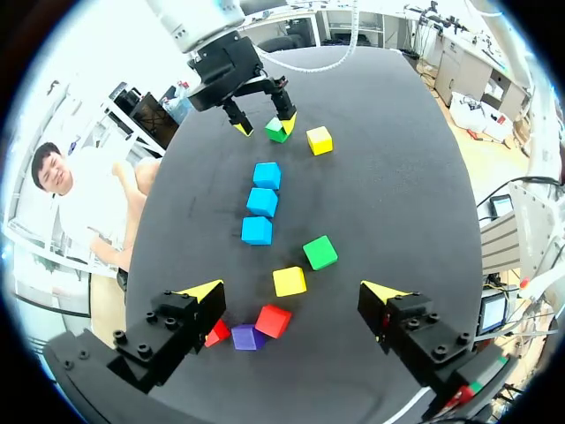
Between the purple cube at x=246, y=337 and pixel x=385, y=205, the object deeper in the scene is pixel x=385, y=205.
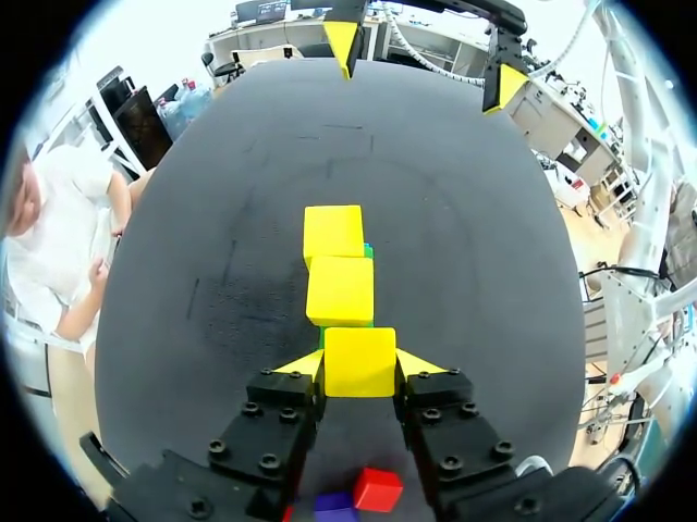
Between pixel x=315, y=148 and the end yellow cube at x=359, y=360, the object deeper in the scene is pixel x=315, y=148.
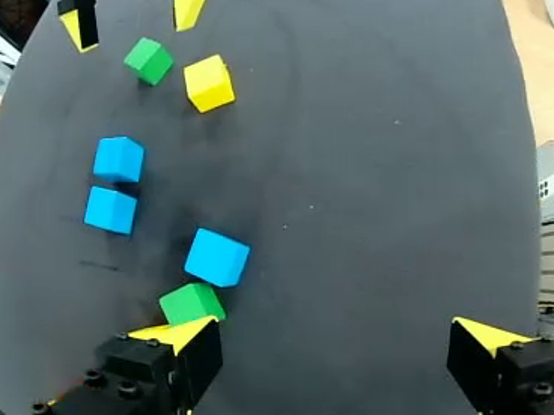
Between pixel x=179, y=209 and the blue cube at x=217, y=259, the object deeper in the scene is pixel x=179, y=209.
